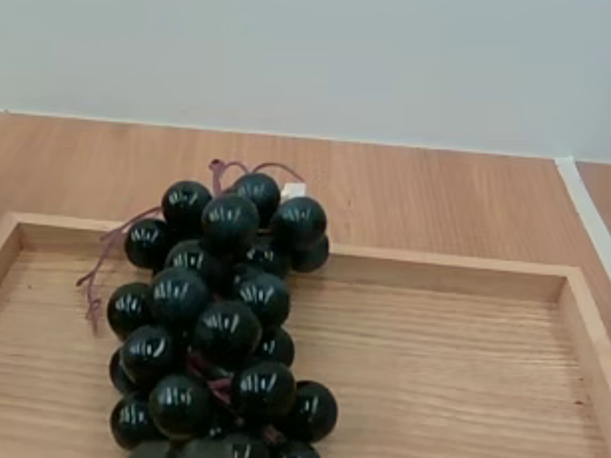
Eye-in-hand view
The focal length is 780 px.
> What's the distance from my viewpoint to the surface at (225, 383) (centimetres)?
24.5 centimeters
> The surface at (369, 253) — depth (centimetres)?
34.3 centimeters
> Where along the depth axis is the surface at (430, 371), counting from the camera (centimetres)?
30.6 centimeters
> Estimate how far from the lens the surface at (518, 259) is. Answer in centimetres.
39.2 centimeters
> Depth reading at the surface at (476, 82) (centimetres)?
46.3 centimeters
